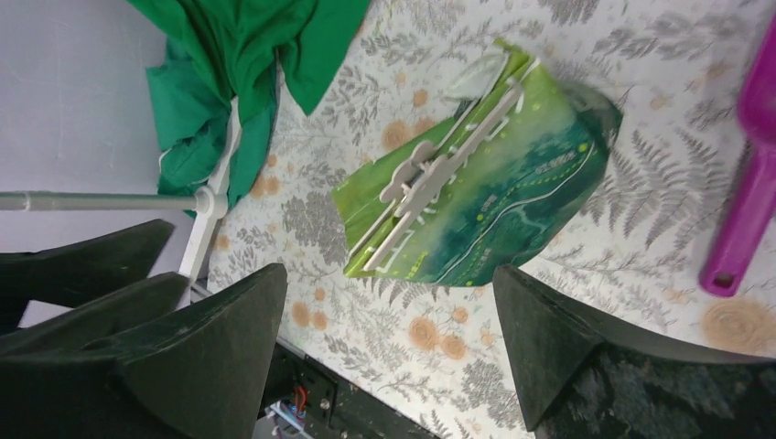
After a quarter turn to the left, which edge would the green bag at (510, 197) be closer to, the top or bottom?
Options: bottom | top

top

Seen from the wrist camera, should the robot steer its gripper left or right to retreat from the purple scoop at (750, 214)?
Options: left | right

left

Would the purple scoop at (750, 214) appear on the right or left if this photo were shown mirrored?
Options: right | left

left

